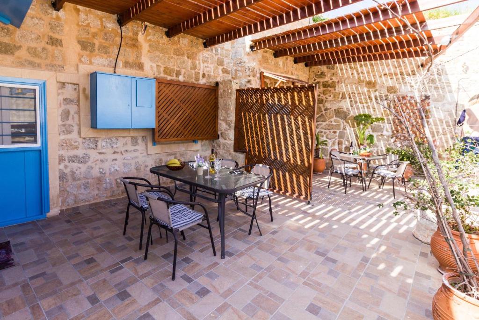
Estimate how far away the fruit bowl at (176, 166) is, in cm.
396.7
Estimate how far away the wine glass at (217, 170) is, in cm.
353.7
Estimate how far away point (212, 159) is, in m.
4.113
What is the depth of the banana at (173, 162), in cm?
401.2
